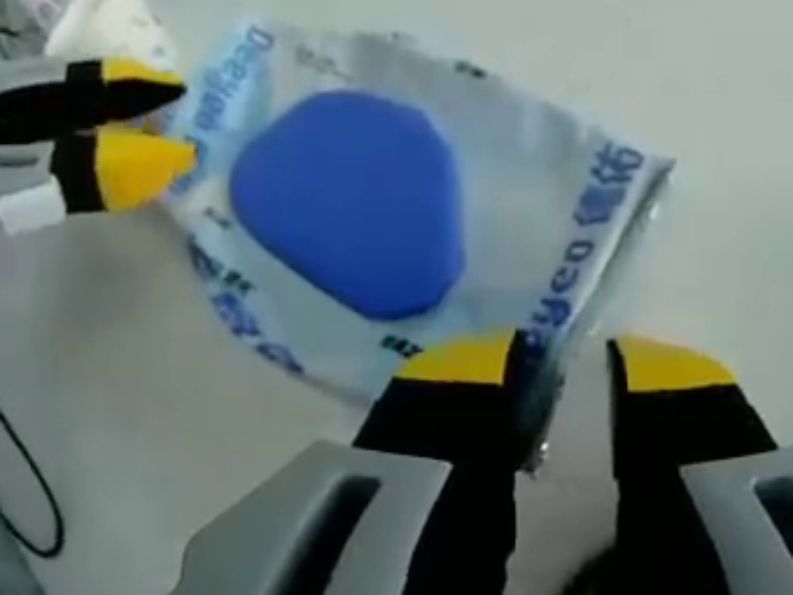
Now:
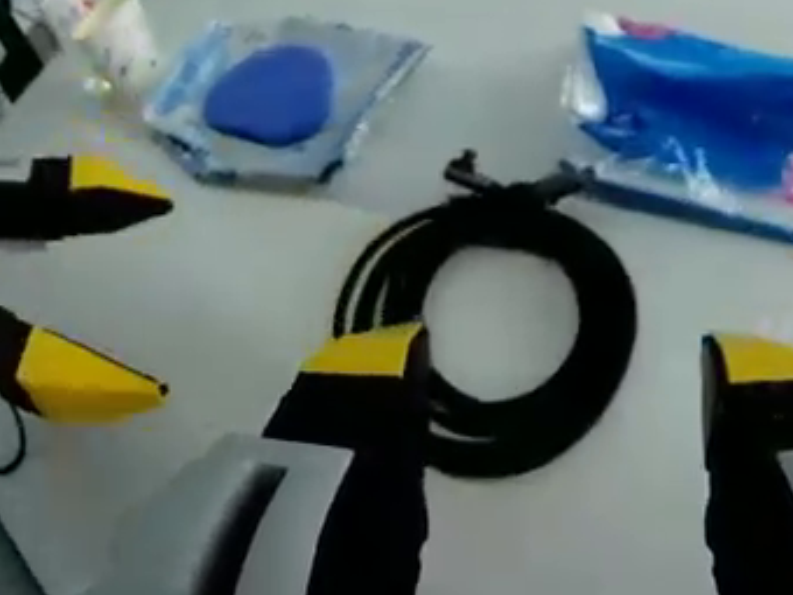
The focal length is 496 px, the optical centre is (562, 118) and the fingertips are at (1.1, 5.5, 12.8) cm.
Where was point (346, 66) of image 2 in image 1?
[484, 165]
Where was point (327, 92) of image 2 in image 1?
[453, 215]
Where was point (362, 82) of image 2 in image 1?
[521, 210]
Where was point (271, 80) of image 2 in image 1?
[347, 158]
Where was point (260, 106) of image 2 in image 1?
[329, 208]
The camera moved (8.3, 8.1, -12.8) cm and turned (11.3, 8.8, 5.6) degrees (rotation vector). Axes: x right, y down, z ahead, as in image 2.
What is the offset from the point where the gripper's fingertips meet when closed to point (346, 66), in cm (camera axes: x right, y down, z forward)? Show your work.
Same point in image 1: (484, 165)
Lens distortion: large, but it mostly cancels out here
Without the rotation = (484, 165) rotated by (-11.3, -8.8, -5.6) degrees = (409, 283)
Disparity in y = 283 - 66 = 217 px
Pixels from centre = 283 - 118 = 165 px
Depth = (focal length * move down - pixels from centre * move ahead) / disparity = (496 * 8.1 - 165 * (-12.8)) / 217 = (4017.6 - (-2112)) / 217 = 6129.6 / 217 = 28.2 cm
Right of the camera ≈ -13.2 cm
Down from the camera ≈ -3.2 cm
Offset = (right, down, depth) - fingertips = (-13.2, -3.2, 28.2) - (1.1, 5.5, 12.8) = (-14.3, -8.7, 15.4) cm
Is that point where the fingertips would close? no
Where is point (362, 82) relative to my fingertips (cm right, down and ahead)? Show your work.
Same point in image 1: (521, 210)
Lens distortion: small
Without the rotation = (521, 210) rotated by (-11.3, -8.8, -5.6) degrees = (453, 328)
Disparity in y = 328 - 82 = 246 px
Pixels from centre = 328 - 118 = 210 px
Depth = (focal length * move down - pixels from centre * move ahead) / disparity = (496 * 8.1 - 210 * (-12.8)) / 246 = (4017.6 - (-2688)) / 246 = 6705.6 / 246 = 27.3 cm
Right of the camera ≈ -11.7 cm
Down from the camera ≈ -2.1 cm
Offset = (right, down, depth) - fingertips = (-11.7, -2.1, 27.3) - (1.1, 5.5, 12.8) = (-12.8, -7.6, 14.5) cm
Is that point where the fingertips would close? no
